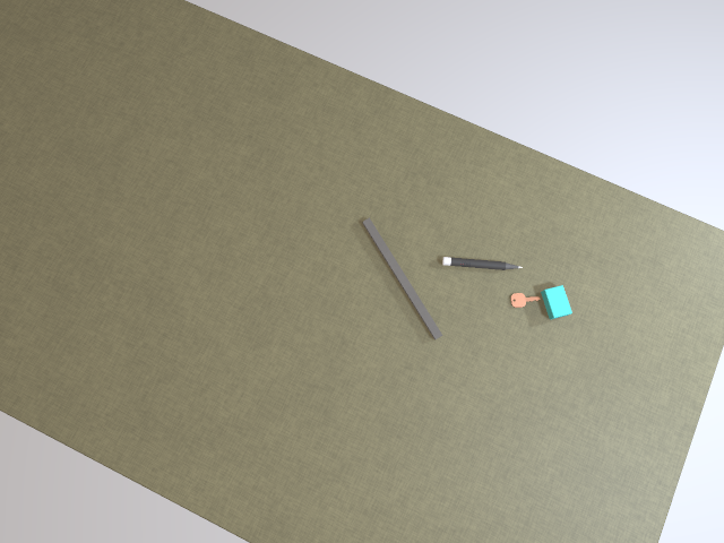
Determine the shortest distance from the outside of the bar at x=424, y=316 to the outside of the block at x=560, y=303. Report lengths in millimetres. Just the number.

172

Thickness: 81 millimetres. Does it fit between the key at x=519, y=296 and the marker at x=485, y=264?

no

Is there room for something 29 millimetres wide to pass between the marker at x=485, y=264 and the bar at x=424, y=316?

yes

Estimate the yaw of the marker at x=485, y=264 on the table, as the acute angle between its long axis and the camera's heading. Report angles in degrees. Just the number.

85

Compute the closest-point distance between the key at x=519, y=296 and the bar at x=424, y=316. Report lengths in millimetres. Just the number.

123

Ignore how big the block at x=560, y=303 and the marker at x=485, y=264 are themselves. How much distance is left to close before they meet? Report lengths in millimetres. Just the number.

47

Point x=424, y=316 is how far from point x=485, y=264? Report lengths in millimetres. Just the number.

129

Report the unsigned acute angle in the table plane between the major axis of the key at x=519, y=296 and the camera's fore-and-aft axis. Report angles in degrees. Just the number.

87

